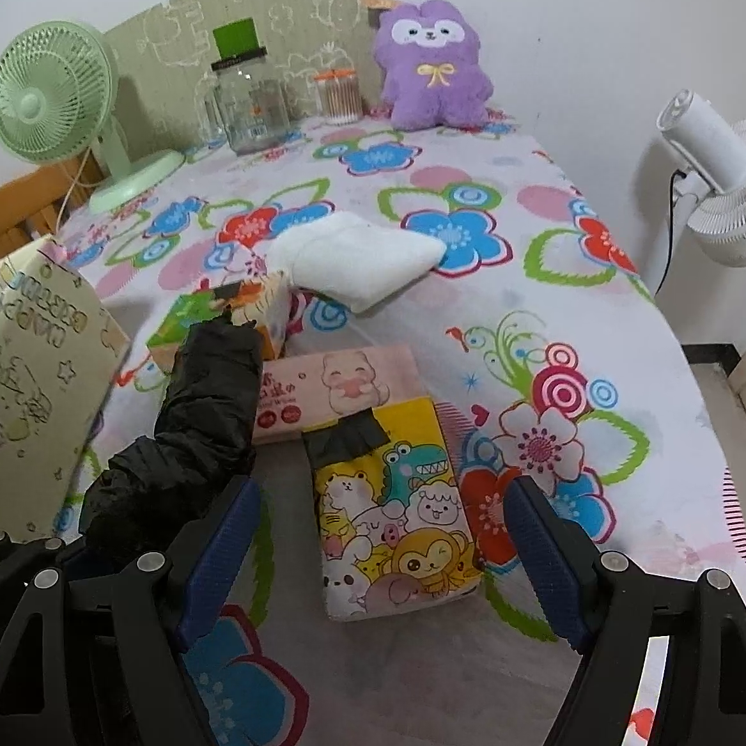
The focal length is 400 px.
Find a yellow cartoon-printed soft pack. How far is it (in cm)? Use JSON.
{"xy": [396, 542], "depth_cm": 11.5}
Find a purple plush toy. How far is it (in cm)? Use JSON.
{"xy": [424, 48], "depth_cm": 34.1}
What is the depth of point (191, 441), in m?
0.112
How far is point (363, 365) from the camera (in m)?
0.179
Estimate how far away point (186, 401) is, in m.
0.120
